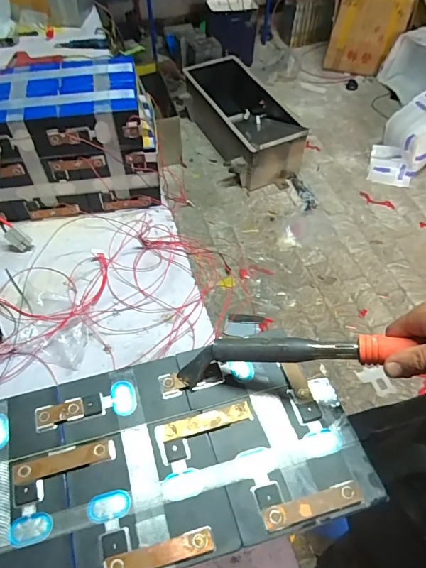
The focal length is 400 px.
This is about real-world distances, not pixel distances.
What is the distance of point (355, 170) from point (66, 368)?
74.60 inches

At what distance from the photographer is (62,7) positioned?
1.503 metres

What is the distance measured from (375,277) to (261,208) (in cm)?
62.2

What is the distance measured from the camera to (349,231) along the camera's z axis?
191.3 cm

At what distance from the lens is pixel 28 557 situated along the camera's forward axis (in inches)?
13.54

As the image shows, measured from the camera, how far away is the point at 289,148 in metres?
1.979

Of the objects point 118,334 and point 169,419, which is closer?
point 169,419

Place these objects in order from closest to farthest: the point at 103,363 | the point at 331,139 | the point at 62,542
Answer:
the point at 62,542
the point at 103,363
the point at 331,139

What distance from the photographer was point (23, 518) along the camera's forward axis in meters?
0.365

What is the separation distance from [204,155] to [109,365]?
176.8 centimetres

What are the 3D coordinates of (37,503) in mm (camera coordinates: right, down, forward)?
(-181, 227, 375)

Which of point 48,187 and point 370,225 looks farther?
point 370,225

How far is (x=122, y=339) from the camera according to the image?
72.5cm

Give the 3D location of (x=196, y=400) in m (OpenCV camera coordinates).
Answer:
(-0.020, 0.139, 0.452)

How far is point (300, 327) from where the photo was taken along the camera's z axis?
1.574 metres

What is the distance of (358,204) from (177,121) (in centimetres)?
97.0

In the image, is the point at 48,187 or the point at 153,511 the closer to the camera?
the point at 153,511

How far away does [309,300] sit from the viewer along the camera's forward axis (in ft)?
5.415

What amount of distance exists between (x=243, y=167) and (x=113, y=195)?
1.174 metres

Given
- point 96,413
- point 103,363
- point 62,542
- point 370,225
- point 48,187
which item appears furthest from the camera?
point 370,225

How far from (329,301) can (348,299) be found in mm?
78

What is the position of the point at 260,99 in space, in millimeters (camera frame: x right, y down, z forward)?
(247, -965, 2261)

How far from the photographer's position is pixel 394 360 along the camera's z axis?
1.228 ft
